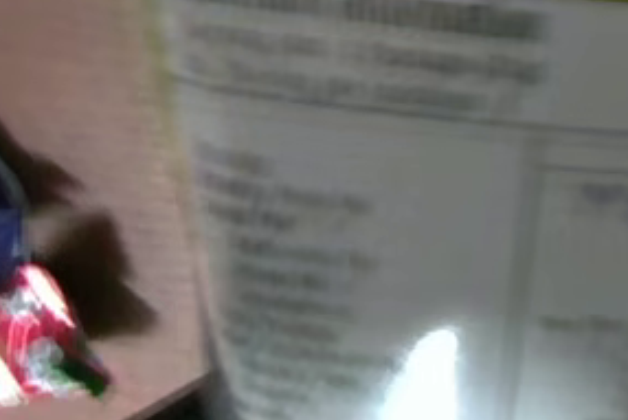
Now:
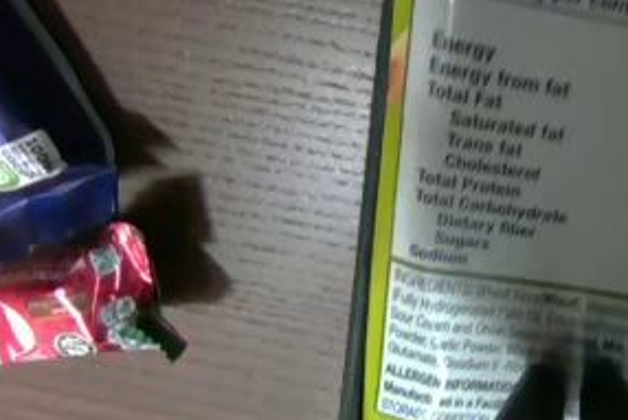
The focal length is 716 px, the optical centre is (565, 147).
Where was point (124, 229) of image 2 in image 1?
[33, 272]
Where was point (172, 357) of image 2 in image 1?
[96, 394]
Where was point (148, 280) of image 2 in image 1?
[65, 320]
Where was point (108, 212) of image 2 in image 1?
[12, 256]
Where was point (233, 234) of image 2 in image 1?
[152, 267]
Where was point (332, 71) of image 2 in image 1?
hidden
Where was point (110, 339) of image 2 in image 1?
[32, 381]
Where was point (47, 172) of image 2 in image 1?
out of view
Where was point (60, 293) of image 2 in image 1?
out of view
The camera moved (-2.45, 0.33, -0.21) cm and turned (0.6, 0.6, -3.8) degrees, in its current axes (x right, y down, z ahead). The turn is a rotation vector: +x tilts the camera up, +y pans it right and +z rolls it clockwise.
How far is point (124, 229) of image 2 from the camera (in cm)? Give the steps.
In image 1: (33, 272)
Lens distortion: too large to triangulate
Estimated depth ≈ 16.4 cm
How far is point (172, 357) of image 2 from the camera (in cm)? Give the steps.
In image 1: (96, 394)
Lens distortion: too large to triangulate
Estimated depth ≈ 17.1 cm
